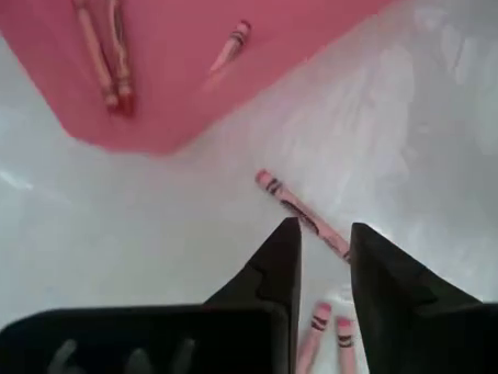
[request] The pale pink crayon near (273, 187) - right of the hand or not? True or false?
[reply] False.
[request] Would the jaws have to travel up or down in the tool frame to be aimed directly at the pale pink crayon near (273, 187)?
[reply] Down.
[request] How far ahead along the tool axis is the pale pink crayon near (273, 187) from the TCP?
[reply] 12 centimetres.
